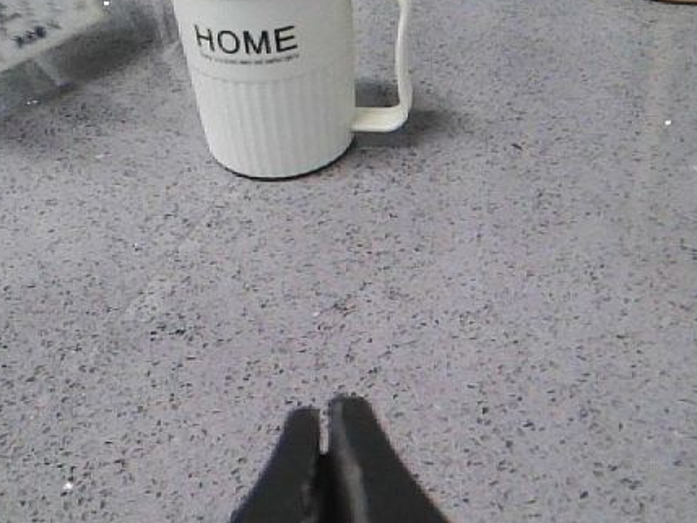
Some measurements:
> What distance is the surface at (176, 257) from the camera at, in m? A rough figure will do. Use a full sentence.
The depth of the surface at (176, 257) is 0.34 metres.
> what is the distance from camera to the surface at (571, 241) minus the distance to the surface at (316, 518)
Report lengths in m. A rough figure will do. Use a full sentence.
Depth-wise, the surface at (571, 241) exceeds the surface at (316, 518) by 0.25 metres.
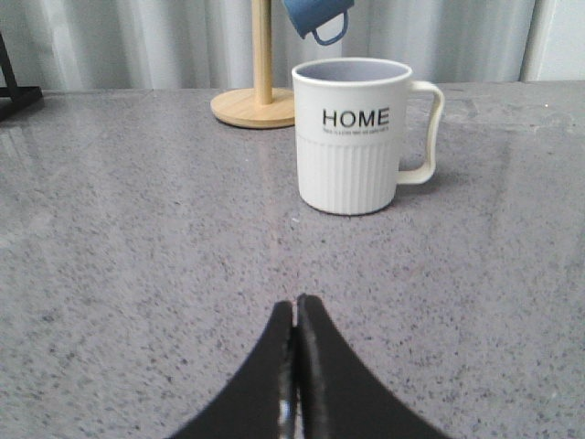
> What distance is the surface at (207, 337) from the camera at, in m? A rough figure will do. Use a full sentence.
The depth of the surface at (207, 337) is 0.22 metres.
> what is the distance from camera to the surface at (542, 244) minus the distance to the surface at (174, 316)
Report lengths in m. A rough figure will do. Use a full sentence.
Depth-wise, the surface at (542, 244) exceeds the surface at (174, 316) by 0.05 metres.
